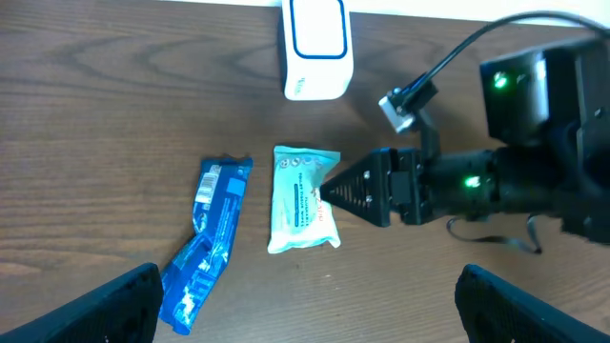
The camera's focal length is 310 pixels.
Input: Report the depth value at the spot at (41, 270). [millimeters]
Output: about 304 mm
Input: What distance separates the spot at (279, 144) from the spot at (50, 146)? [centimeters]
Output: about 25.8 cm
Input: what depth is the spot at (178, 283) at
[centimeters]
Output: about 30.1 cm
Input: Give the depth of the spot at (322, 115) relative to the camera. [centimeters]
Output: about 43.7 cm
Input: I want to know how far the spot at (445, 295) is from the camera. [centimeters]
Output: about 39.5 cm
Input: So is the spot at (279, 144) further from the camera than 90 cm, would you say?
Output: no
